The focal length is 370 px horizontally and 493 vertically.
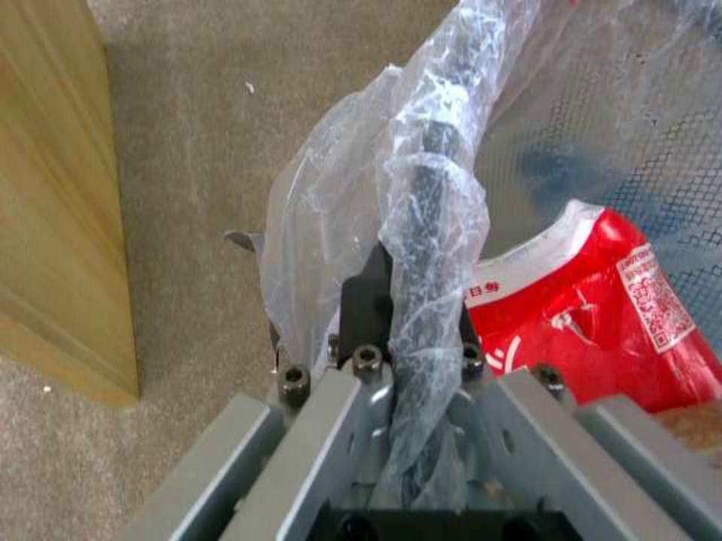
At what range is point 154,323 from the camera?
0.387 meters

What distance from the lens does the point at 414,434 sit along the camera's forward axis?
0.316 ft

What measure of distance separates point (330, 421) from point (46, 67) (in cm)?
36.7

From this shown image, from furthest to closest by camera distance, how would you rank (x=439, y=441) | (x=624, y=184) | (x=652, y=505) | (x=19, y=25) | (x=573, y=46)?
1. (x=19, y=25)
2. (x=624, y=184)
3. (x=573, y=46)
4. (x=439, y=441)
5. (x=652, y=505)

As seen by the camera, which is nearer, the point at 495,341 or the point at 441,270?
the point at 441,270

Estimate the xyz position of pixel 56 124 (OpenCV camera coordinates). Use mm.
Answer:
(-248, -91, 295)

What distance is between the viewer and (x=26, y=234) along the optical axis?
227 mm

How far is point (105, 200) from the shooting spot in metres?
0.374

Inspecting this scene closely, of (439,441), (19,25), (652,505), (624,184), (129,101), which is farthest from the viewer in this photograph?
(129,101)

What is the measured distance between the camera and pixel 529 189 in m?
0.197

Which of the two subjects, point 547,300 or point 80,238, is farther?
point 80,238

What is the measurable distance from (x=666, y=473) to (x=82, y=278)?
0.359 m

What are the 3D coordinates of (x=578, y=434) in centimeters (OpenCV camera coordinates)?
(4.4, 2.4, 7.3)

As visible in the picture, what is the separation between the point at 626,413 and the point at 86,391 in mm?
368

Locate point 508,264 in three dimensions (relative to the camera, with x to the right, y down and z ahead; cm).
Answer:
(6.9, -0.3, 17.3)

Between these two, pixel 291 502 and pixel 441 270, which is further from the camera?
pixel 441 270

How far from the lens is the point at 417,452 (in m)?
0.096

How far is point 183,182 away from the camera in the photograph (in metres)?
0.441

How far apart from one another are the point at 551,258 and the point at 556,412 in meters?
0.108

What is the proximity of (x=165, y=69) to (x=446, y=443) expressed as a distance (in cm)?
53.5

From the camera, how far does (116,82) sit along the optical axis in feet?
1.531

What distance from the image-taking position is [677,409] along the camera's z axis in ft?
0.497

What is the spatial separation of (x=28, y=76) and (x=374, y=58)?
415mm
